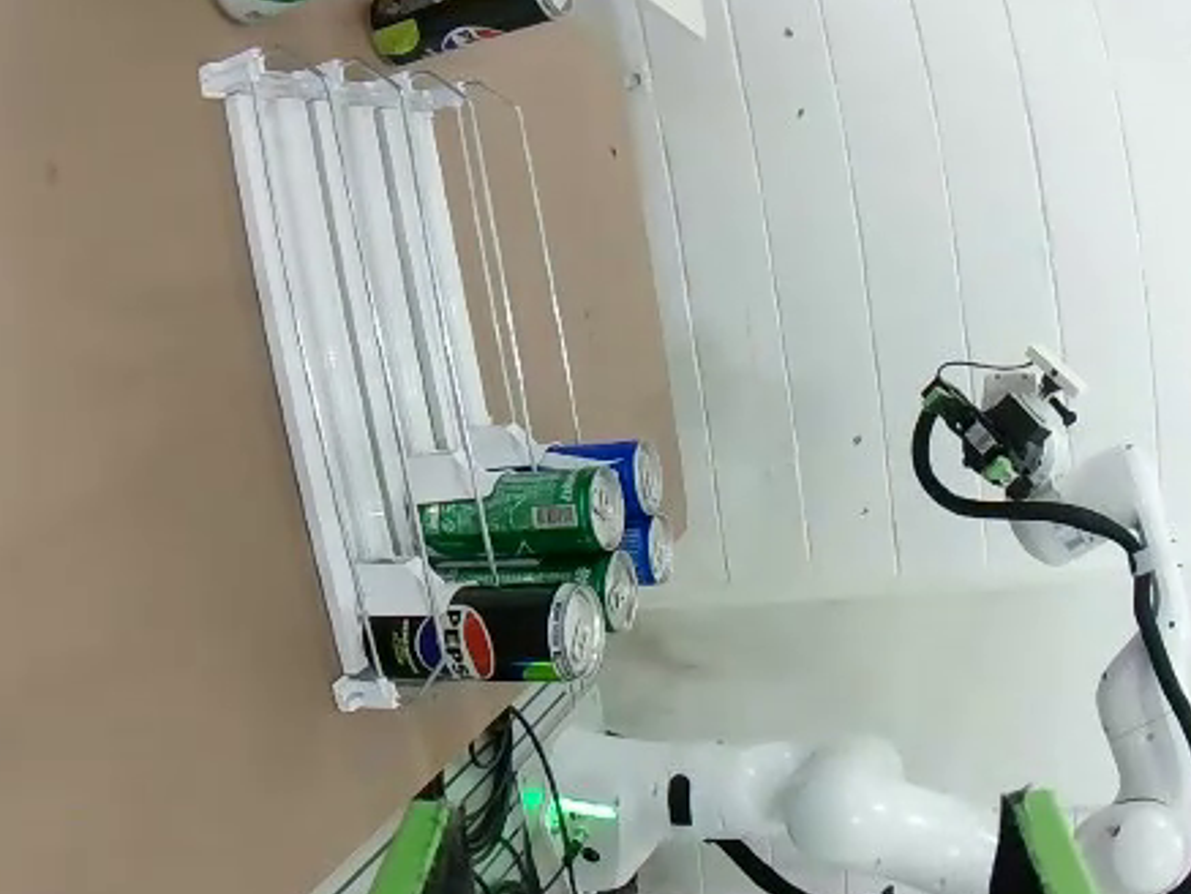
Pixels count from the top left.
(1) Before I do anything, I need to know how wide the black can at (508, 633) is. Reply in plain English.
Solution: Probably around 5.2 centimetres.
